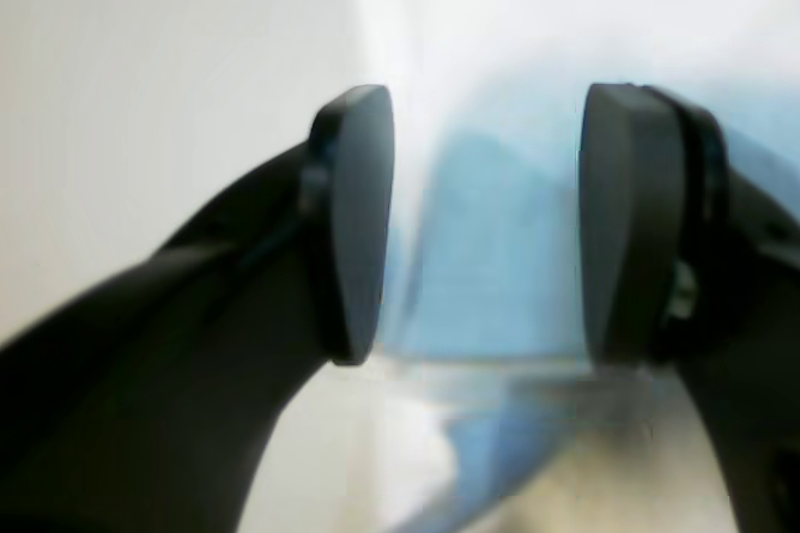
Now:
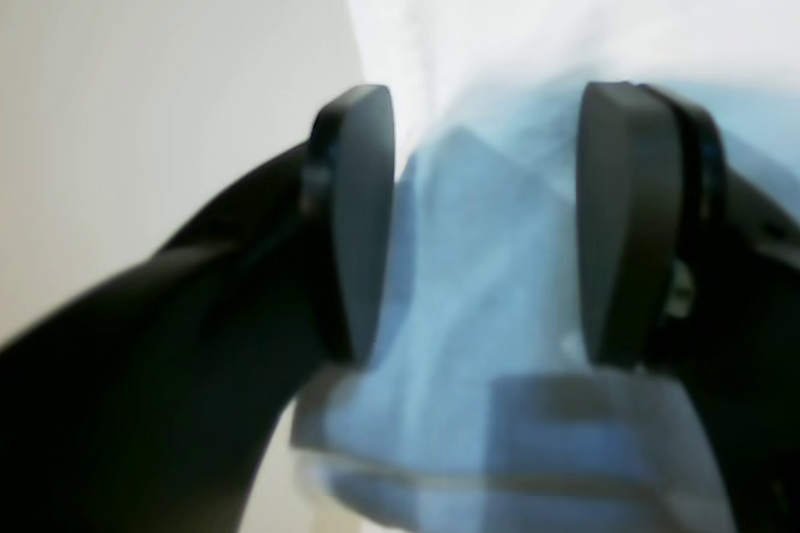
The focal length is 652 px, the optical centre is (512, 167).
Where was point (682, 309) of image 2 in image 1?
on the gripper
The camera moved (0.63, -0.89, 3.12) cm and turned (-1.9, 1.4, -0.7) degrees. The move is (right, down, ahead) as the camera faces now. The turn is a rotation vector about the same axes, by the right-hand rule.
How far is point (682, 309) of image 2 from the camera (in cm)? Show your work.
In image 1: it moves with the camera, so can't triangulate
Depth by eye ≈ 8.5 cm
